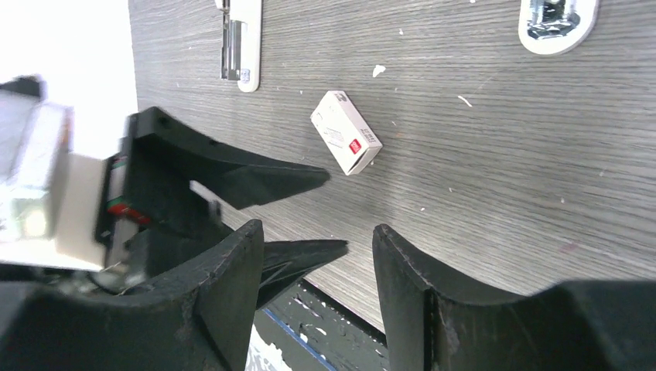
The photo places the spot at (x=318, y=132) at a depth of 28 centimetres.
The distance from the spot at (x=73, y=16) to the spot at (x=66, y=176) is 66 centimetres.
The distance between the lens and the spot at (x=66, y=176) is 14 centimetres.
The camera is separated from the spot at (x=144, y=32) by 55 centimetres.
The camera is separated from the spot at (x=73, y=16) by 60 centimetres.
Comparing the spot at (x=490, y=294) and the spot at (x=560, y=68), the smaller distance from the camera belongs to the spot at (x=490, y=294).
